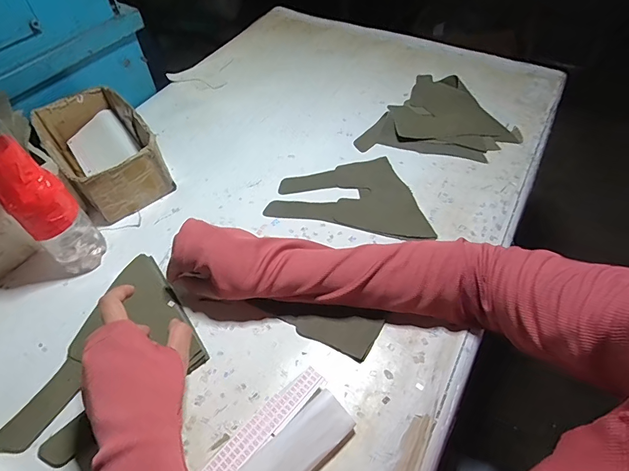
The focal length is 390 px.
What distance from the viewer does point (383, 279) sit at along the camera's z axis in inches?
15.26

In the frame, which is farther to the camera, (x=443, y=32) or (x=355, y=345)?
(x=443, y=32)

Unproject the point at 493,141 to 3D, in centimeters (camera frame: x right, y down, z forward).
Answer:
(26.4, -13.9, 57.9)

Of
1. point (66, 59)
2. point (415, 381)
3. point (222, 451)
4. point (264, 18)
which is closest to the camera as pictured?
point (222, 451)

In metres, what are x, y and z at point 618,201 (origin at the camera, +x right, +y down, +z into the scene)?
(1.030, -0.114, 1.332)

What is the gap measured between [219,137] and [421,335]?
1.347 feet

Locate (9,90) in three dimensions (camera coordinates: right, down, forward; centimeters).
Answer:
(-38.3, -18.2, 49.4)

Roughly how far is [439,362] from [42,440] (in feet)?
1.237

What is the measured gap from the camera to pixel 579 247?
1438 millimetres

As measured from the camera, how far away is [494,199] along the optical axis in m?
0.513

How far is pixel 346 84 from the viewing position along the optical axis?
0.677m

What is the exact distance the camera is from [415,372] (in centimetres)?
38.1

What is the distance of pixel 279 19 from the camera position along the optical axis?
33.82 inches

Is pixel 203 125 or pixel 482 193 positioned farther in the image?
pixel 203 125

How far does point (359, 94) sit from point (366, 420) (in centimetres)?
50.9

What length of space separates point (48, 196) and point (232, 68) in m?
0.458

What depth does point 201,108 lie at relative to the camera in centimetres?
65.7

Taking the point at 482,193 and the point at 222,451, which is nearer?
the point at 222,451

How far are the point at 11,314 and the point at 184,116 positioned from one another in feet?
1.231

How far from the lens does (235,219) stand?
20.01 inches

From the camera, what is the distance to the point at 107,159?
55.5 centimetres

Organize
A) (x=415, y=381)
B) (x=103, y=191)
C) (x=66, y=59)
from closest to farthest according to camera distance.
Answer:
(x=415, y=381) < (x=103, y=191) < (x=66, y=59)

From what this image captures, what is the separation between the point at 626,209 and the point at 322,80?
125.0 cm
